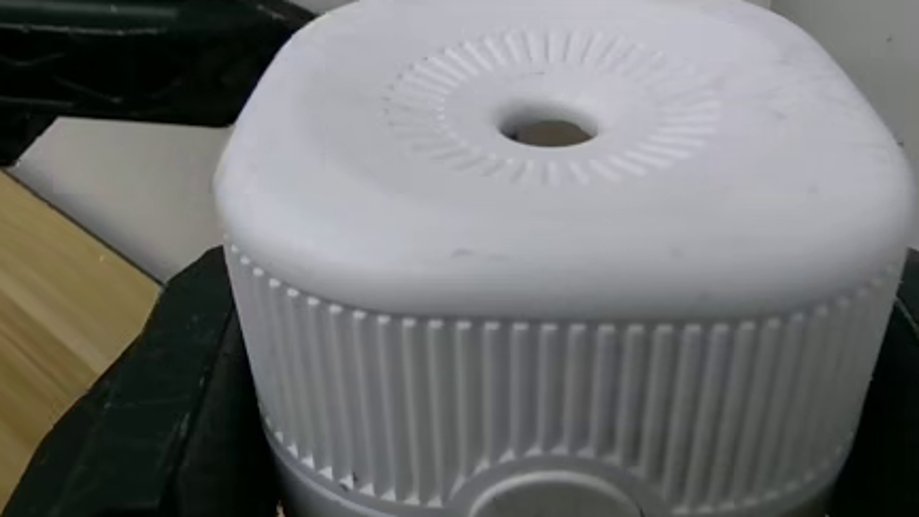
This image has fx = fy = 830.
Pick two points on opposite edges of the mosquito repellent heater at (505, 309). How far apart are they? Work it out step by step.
True span: about 5.1 cm
Opposite edges: (237, 302), (888, 321)
Span in pixels = sqrt((888 - 237)^2 + (321 - 302)^2) = 651 px
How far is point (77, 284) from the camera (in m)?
0.44
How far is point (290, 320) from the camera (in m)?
0.06
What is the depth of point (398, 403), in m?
0.06
